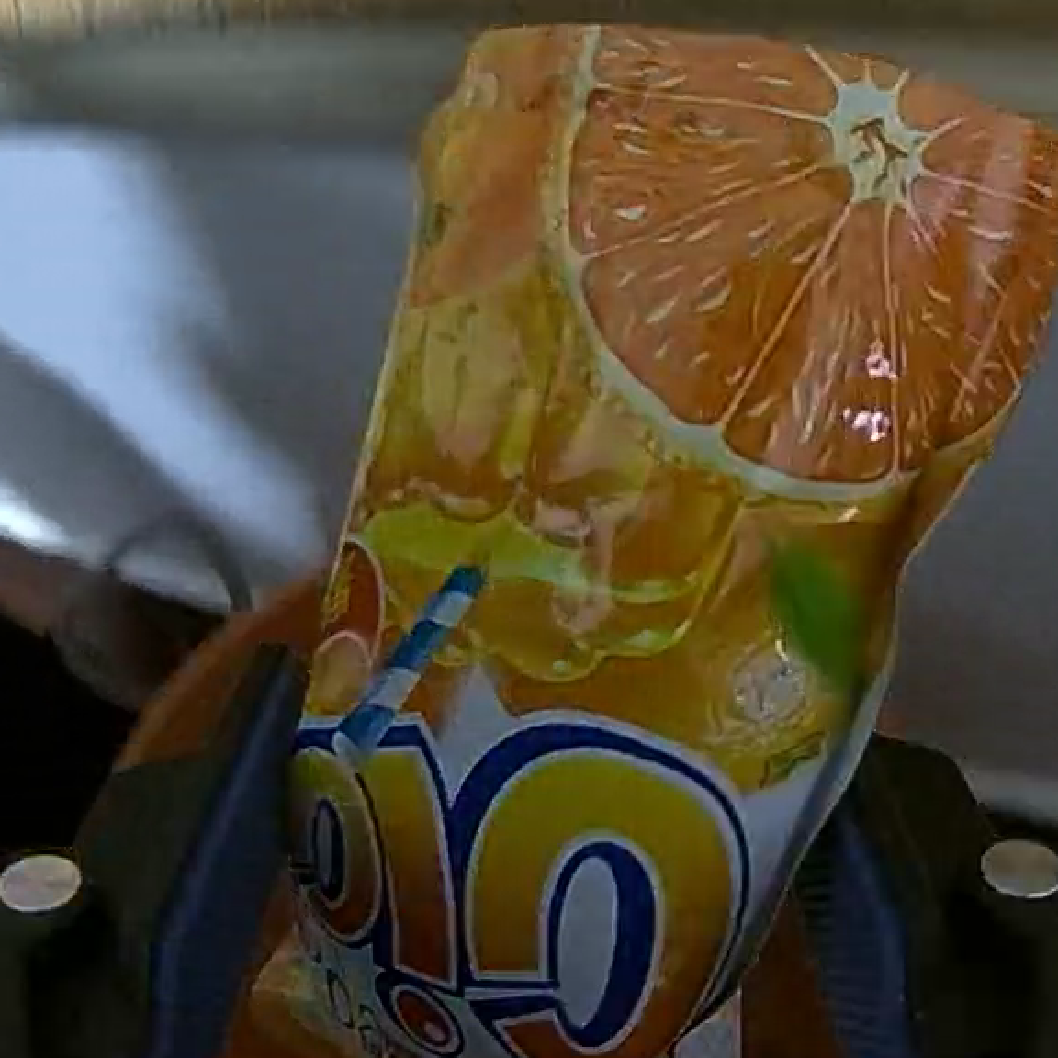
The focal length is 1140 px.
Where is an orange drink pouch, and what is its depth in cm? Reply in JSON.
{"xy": [673, 566], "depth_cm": 8.4}
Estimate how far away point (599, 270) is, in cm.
8.7
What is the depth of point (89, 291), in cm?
34.7
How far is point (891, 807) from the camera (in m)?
0.09
